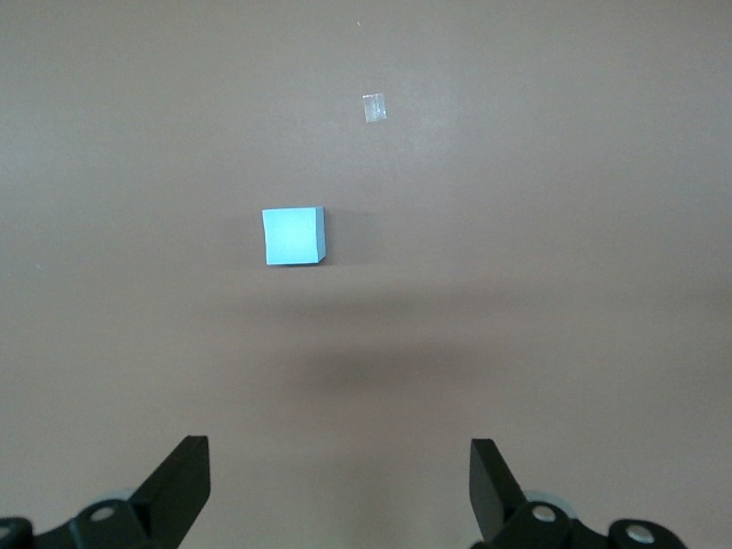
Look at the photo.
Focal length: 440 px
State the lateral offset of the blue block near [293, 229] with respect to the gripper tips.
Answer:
Left: 7.6cm
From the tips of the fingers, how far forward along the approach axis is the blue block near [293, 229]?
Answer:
Approx. 34.2cm
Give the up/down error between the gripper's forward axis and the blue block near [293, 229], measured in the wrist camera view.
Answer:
Up: 8.9cm
